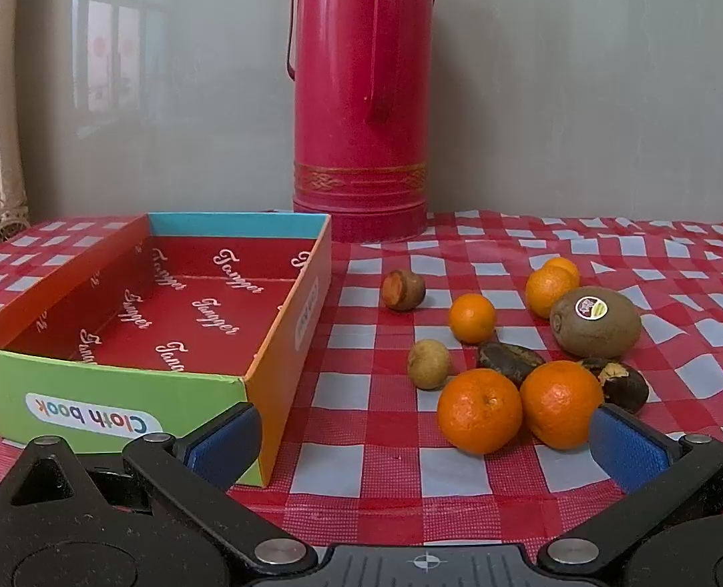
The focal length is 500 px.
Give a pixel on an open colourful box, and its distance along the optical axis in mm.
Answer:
[114, 384], 180 mm

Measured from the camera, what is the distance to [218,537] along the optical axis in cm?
6.6

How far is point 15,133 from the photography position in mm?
577

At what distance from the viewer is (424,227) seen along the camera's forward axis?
53.4 centimetres

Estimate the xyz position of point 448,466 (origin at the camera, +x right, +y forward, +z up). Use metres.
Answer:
(0.038, 0.211, -0.078)

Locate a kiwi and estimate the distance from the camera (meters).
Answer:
(596, 322), 0.268 meters

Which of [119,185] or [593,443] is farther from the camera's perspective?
[119,185]

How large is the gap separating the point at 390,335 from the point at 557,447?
145 mm

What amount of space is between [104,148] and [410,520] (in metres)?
0.663

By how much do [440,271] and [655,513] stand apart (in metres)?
0.368

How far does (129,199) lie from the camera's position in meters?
0.654

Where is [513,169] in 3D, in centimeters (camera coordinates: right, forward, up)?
(19.1, 60.3, 16.0)

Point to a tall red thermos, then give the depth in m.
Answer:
[362,107], 0.443 m

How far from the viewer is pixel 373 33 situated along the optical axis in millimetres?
388

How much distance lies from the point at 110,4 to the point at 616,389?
0.741 m

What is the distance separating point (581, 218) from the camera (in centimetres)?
58.9

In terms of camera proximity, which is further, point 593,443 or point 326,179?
point 326,179

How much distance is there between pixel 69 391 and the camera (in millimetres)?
185

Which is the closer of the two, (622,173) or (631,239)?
(631,239)

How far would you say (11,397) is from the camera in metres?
0.193
